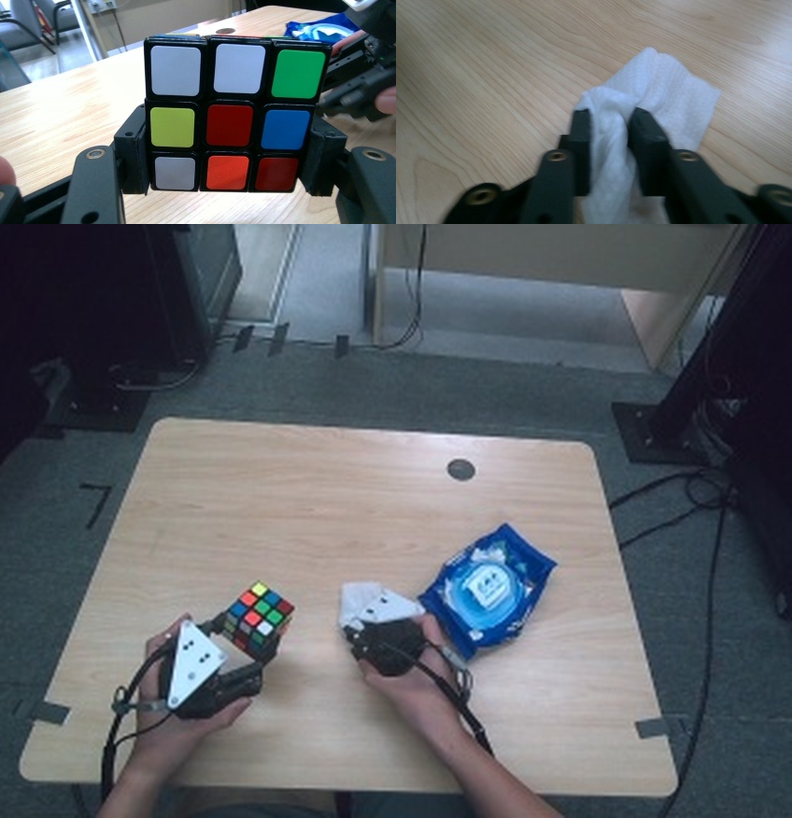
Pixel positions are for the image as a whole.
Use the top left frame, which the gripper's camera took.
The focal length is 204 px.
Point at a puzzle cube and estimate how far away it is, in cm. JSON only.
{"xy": [230, 114], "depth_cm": 7.6}
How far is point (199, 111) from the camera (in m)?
0.076
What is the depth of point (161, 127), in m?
0.079
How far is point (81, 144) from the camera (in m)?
0.244
